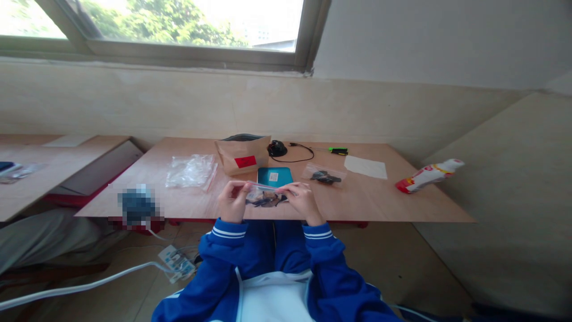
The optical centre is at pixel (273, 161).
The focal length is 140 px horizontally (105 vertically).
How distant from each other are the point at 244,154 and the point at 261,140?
80mm

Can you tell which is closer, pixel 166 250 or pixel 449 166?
pixel 449 166

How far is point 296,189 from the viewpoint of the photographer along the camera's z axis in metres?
0.335

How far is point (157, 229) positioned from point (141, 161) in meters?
0.670

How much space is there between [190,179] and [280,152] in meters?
0.400

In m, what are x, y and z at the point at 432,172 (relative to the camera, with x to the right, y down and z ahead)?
(0.487, 0.045, 0.436)

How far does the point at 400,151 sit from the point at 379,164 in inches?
11.88

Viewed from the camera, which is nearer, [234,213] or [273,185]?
[234,213]

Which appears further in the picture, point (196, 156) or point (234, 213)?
point (196, 156)

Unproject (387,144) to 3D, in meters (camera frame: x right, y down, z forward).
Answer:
(0.626, -0.129, 0.778)

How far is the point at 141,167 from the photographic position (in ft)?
1.900

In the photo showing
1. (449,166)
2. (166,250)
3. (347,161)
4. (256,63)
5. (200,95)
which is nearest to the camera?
(449,166)

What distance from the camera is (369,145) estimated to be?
764 mm

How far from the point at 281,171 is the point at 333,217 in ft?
0.867

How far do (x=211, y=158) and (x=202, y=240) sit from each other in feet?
1.450

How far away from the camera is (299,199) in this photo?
329mm

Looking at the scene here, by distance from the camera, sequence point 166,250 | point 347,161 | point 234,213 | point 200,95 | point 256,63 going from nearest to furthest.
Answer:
point 234,213, point 256,63, point 200,95, point 347,161, point 166,250

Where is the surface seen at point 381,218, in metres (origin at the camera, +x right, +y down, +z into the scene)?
(0.344, 0.238, 0.455)

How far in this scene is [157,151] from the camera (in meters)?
0.654

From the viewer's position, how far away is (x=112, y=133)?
0.742 meters

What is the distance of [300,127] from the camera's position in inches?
27.41

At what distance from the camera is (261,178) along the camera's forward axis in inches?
20.92

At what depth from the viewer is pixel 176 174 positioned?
1.771 ft
